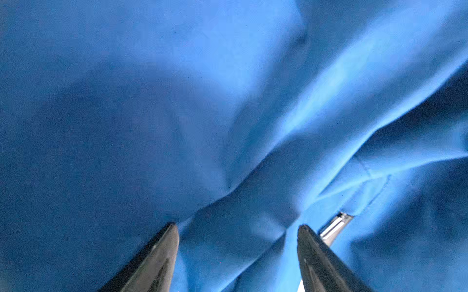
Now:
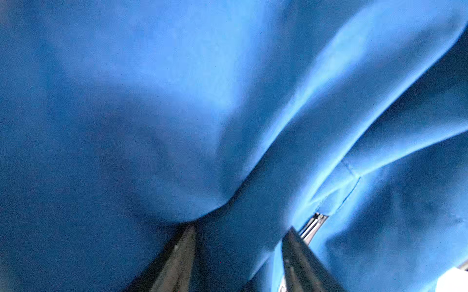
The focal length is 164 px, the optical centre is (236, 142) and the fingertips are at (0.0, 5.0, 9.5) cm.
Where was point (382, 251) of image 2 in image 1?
[411, 259]
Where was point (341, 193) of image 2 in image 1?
[366, 195]
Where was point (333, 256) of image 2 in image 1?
[358, 257]
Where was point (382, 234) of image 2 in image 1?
[412, 241]
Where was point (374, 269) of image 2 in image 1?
[400, 275]
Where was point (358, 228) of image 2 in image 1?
[386, 233]
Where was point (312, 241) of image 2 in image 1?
[336, 239]
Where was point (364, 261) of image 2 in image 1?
[390, 265]
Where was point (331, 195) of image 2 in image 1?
[354, 195]
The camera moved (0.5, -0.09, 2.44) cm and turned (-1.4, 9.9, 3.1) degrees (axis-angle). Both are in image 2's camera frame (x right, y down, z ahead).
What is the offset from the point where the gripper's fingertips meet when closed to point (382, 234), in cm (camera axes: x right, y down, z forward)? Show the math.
Match in image 1: (412, 241)
Lens distortion: small
Without the rotation = (412, 241) rotated by (1.4, -9.9, -3.1) degrees = (362, 214)
Shift in x = 362 - 382 = -20 px
Pixels from centre = 362 - 236 = 126 px
Depth = (focal length * move right - pixels from centre * move ahead) / shift = (164 * 0.5 - 126 * 2.44) / (-20) = (82 - 307.44) / (-20) = -225.44 / (-20) = 11.3 cm
Right of the camera: about 10.1 cm
Down from the camera: about 6.1 cm
From the fingertips = (right, down, depth) - fingertips = (10.1, 6.1, 11.3) - (0.0, 5.0, 9.5) = (10.1, 1.1, 1.8) cm
Between the fingers? no
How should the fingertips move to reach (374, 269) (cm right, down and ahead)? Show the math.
Match in image 1: (400, 275)
Lens distortion: small
Without the rotation = (400, 275) rotated by (1.4, -9.9, -3.1) degrees = (355, 244)
Shift in y = 244 - 269 = -25 px
Pixels from centre = 244 - 142 = 102 px
Depth = (focal length * move down - pixels from centre * move ahead) / shift = (164 * (-0.09) - 102 * 2.44) / (-25) = (-14.76 - 248.88) / (-25) = -263.64 / (-25) = 10.5 cm
Right of the camera: about 8.8 cm
Down from the camera: about 7.7 cm
From the fingertips = (right, down, depth) - fingertips = (8.8, 7.7, 10.5) - (0.0, 5.0, 9.5) = (8.8, 2.7, 1.0) cm
Between the fingers? no
